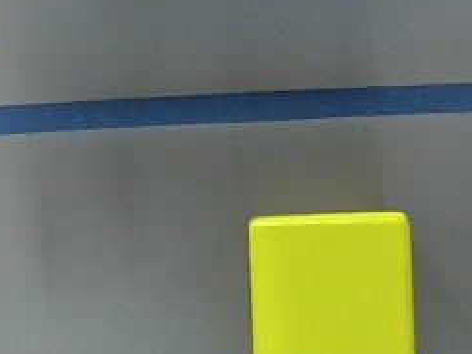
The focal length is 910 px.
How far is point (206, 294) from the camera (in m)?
0.333
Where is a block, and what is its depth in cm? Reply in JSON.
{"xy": [329, 275], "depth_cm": 28.0}
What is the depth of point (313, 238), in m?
0.279
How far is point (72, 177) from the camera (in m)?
0.329
